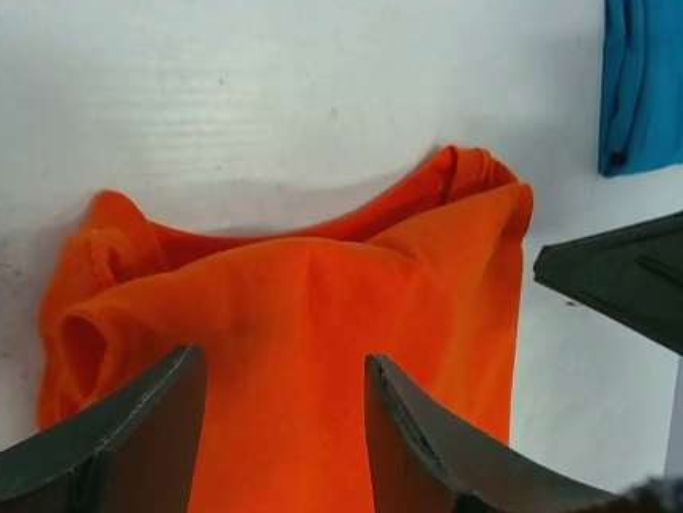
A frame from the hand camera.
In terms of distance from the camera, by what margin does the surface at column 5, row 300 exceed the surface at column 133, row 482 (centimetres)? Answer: 8.0 cm.
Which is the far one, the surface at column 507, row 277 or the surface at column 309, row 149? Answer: Probably the surface at column 507, row 277.
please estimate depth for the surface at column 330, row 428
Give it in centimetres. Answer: 21.9 cm or so.
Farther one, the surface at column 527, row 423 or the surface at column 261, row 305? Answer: the surface at column 527, row 423
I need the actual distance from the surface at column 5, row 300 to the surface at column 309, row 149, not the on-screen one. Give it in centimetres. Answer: Just about 12.4 cm.
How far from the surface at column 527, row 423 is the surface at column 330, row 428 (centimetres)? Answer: Best guess: 23.1 cm.
